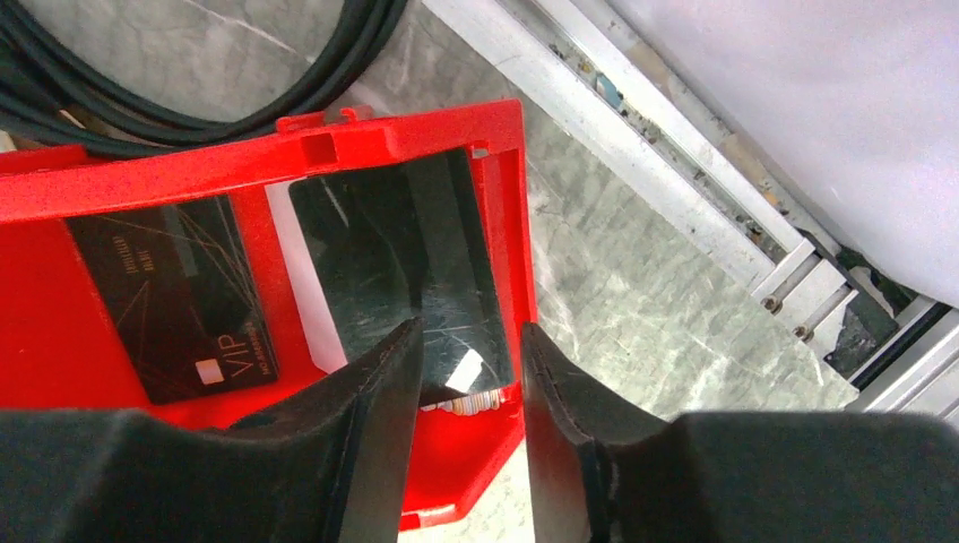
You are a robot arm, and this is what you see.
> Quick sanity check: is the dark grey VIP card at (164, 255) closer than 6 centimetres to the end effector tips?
No.
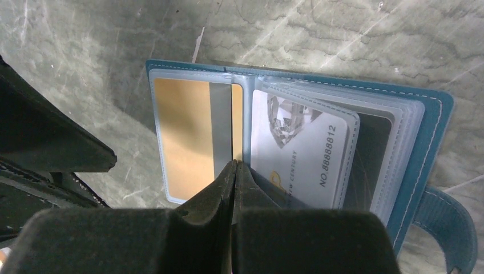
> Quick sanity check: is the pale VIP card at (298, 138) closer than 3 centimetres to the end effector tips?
No.
